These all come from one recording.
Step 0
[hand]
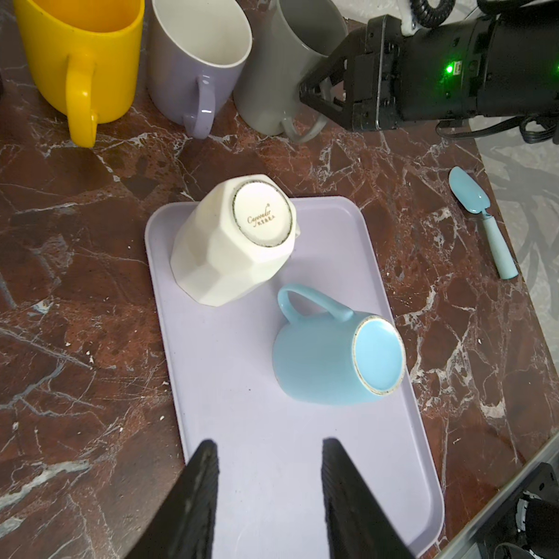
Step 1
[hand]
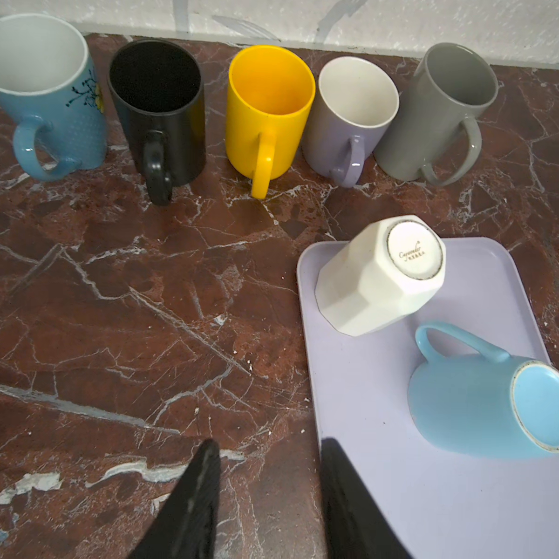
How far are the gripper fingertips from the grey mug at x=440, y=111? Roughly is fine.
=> I'd put it at 341 mm.
